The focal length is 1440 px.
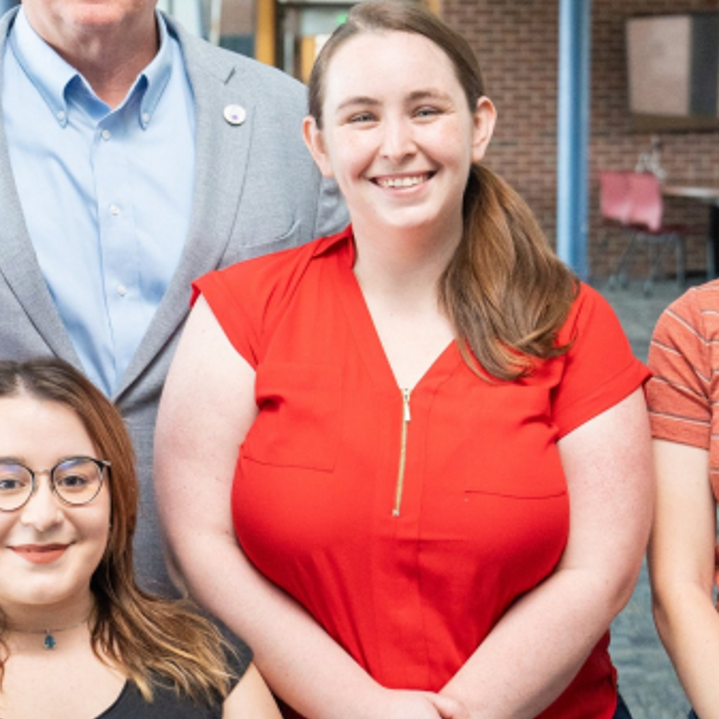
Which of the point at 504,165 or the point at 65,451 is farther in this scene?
the point at 504,165

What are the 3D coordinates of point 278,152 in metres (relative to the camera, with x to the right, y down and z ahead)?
(-0.11, -0.29, 2.00)

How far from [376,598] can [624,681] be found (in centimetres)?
260

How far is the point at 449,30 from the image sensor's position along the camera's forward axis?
1605 mm

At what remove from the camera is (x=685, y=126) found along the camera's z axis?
1325 cm

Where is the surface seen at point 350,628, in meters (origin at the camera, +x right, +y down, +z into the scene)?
(-0.01, 0.29, 1.56)

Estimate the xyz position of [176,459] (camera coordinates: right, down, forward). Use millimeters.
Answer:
(-208, 114, 1625)

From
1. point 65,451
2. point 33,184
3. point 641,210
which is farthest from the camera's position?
point 641,210

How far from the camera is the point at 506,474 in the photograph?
1539mm

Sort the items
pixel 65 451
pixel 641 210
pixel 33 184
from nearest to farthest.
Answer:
pixel 65 451
pixel 33 184
pixel 641 210

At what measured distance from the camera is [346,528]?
60.2 inches

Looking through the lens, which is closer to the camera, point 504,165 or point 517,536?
point 517,536

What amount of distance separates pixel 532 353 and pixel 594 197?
40.4 ft

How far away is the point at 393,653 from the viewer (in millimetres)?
1546

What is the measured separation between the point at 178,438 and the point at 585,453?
1.49 ft

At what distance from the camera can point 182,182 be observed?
202 centimetres

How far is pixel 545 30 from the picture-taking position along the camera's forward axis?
12.7 m

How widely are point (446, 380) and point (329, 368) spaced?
0.43ft

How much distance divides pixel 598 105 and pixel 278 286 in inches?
480

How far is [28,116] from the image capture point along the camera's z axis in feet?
6.57

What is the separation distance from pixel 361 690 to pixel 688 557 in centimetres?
41

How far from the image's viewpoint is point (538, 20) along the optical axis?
12702mm

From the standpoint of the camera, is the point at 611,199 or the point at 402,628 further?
the point at 611,199
